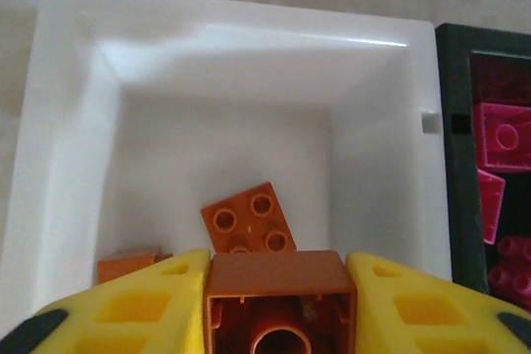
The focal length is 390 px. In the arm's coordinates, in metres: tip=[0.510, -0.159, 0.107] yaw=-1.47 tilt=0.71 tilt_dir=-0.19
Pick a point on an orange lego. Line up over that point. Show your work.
Orange lego: pixel (276, 286)
Where the gripper would land: (280, 272)
Offset right in the picture ≈ -0.005 m
Offset up in the picture ≈ 0.000 m
Picture right, in the arm's axes = (cos(yaw), sin(yaw)) = (cos(-1.47), sin(-1.47)) = (0.101, -0.995)
Picture up, in the arm's axes = (-sin(yaw), cos(yaw)) = (0.995, 0.101)
Move = offset right · picture right + offset up · picture up = -0.005 · (0.101, -0.995) + 0.000 · (0.995, 0.101) = (-0.001, 0.005) m
Target = tip + move = (0.510, -0.159) + (-0.001, 0.005) = (0.509, -0.154) m
Length of the move = √((-0.001)² + 0.005²) = 0.005 m
Already lined up (within 0.02 m)? 0.005 < 0.02, so yes
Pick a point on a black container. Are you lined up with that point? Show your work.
Black container: pixel (456, 139)
Where the gripper would land: (280, 272)
Offset right in the picture ≈ 0.058 m
Offset up in the picture ≈ 0.037 m
Picture right, in the arm's axes = (cos(yaw), sin(yaw)) = (cos(-1.47), sin(-1.47)) = (0.101, -0.995)
Picture up, in the arm's axes = (-sin(yaw), cos(yaw)) = (0.995, 0.101)
Move = offset right · picture right + offset up · picture up = 0.058 · (0.101, -0.995) + 0.037 · (0.995, 0.101) = (0.043, -0.054) m
Target = tip + move = (0.510, -0.159) + (0.043, -0.054) = (0.553, -0.213) m
Length of the move = √(0.043² + (-0.054)²) = 0.069 m
Lined up (within 0.02 m)? 0.069 ≥ 0.02, so no
